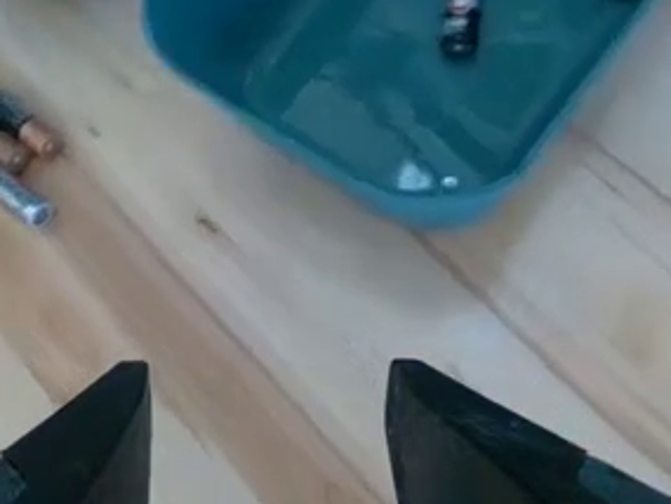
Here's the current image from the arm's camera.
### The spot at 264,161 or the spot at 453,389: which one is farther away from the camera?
The spot at 264,161

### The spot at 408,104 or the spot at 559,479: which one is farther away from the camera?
The spot at 408,104

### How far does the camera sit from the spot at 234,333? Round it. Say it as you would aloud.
Thirty-one centimetres

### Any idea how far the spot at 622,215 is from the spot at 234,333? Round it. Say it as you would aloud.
Fifteen centimetres

